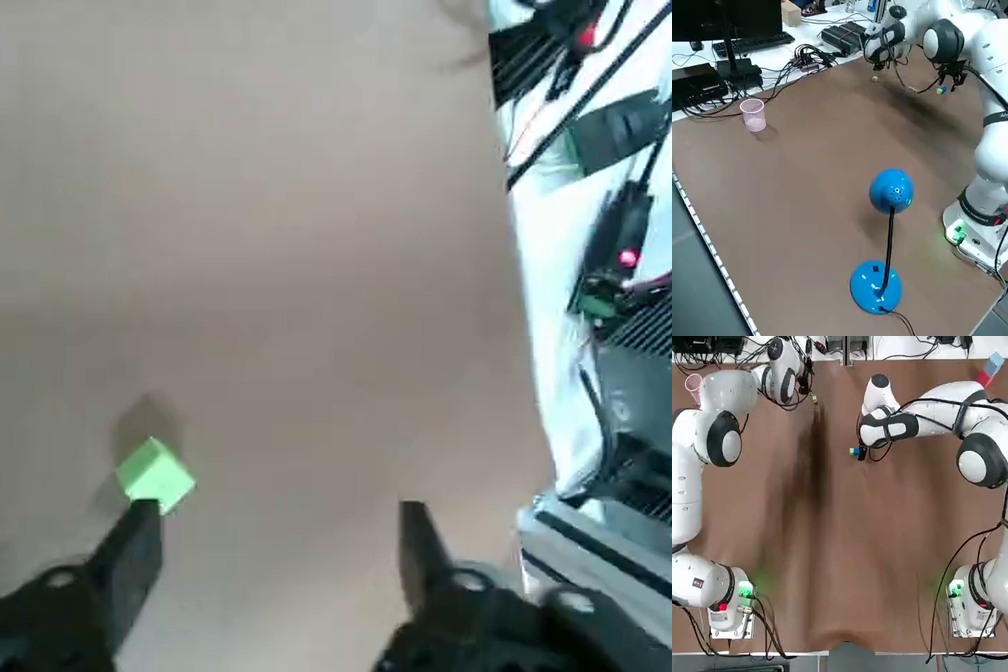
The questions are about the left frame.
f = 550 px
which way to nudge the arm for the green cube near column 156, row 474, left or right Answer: left
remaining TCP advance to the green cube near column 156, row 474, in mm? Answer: around 39 mm
